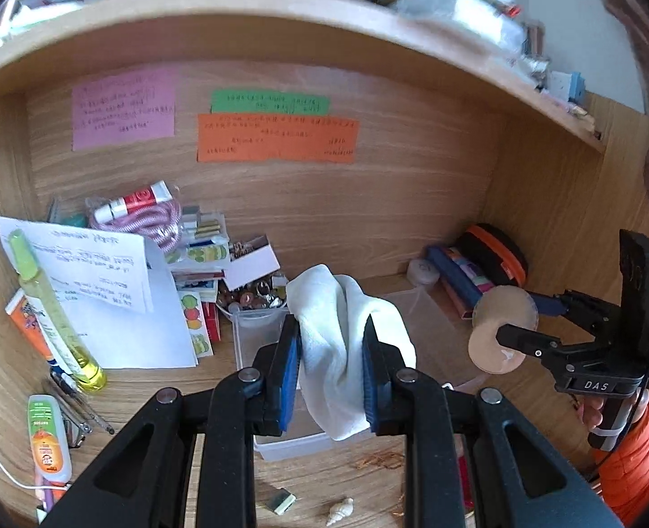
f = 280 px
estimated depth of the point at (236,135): 0.30 metres
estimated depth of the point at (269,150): 0.32 metres
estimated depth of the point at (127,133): 0.24 metres
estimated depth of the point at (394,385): 0.08 metres
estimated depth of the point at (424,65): 0.15 metres
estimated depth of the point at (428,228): 0.49 metres
